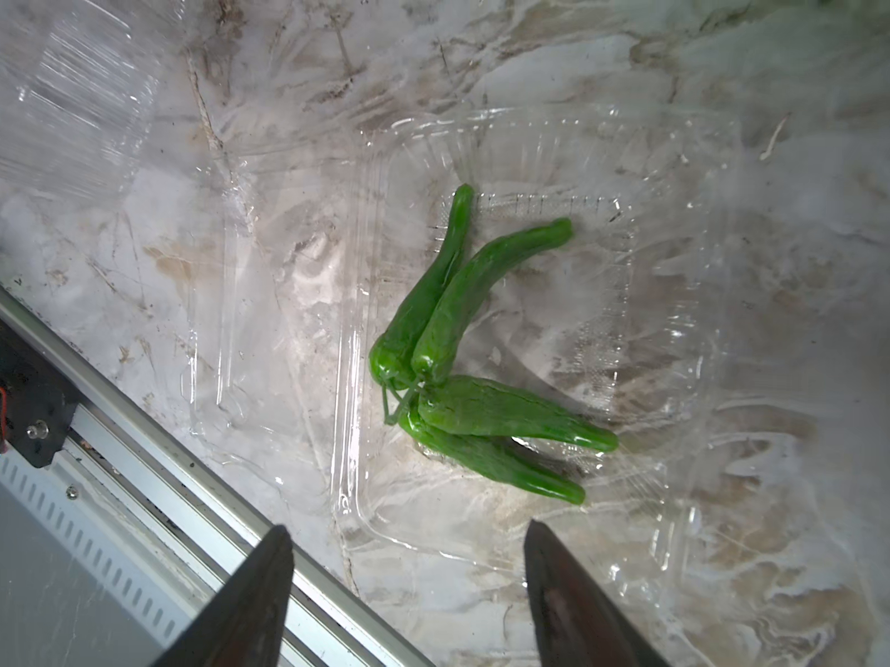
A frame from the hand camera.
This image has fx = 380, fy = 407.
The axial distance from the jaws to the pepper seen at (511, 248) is 11.6 cm.
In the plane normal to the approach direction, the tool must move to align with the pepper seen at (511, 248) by 4.8 cm to the right and 4.1 cm up.
